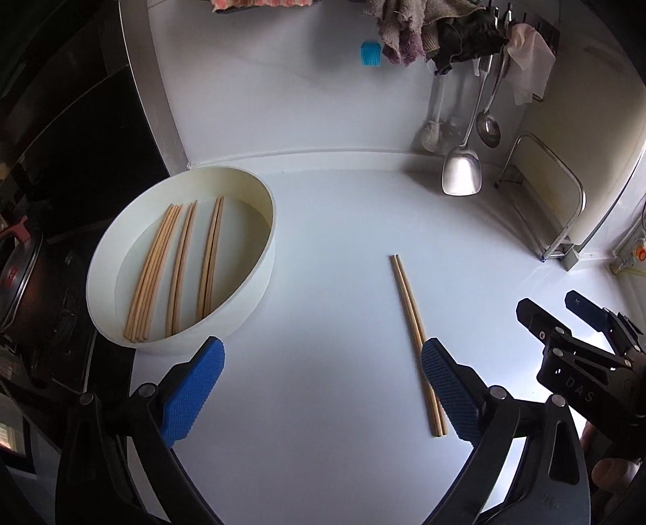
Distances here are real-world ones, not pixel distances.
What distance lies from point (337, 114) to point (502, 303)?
398mm

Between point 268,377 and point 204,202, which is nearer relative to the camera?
point 268,377

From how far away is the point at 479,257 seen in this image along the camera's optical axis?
0.329 meters

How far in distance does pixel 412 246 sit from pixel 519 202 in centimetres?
29.9

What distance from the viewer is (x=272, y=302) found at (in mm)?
293

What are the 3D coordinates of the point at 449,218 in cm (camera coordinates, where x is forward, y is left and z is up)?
(37.4, -21.5, 8.7)

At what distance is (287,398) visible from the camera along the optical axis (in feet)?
0.752

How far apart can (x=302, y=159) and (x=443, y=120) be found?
0.913 ft

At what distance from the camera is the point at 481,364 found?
0.238 m

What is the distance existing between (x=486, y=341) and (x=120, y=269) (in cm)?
52.9

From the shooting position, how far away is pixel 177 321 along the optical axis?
246 mm

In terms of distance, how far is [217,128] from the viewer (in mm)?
366

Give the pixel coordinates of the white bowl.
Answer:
(258,283)

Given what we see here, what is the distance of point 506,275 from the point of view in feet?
1.012

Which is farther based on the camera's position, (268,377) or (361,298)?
(361,298)

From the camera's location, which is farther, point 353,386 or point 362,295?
point 362,295

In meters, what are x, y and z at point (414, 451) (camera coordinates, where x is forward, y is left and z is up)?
(0.190, -0.094, -0.186)

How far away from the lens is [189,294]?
271 mm
